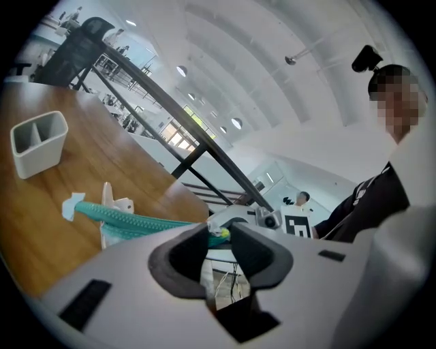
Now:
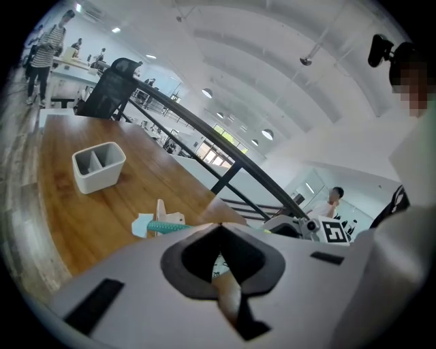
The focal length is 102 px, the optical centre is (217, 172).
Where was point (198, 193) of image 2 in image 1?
[155, 177]
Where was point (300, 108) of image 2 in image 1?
[272, 104]
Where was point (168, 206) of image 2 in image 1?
[117, 190]
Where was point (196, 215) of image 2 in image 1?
[152, 201]
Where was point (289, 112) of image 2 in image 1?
[260, 105]
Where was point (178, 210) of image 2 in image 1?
[128, 195]
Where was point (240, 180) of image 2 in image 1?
[204, 165]
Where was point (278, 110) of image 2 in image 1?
[251, 101]
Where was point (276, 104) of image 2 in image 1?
[250, 95]
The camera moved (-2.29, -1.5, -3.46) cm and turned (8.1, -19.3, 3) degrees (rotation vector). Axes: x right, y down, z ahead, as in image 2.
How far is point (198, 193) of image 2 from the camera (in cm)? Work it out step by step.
Match in image 1: (155, 177)
Lens distortion: too large to triangulate
Depth by eye ≈ 48.9 cm
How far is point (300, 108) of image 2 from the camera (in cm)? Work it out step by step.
Match in image 1: (272, 104)
Lens distortion: too large to triangulate
Depth by eye ≈ 263.8 cm
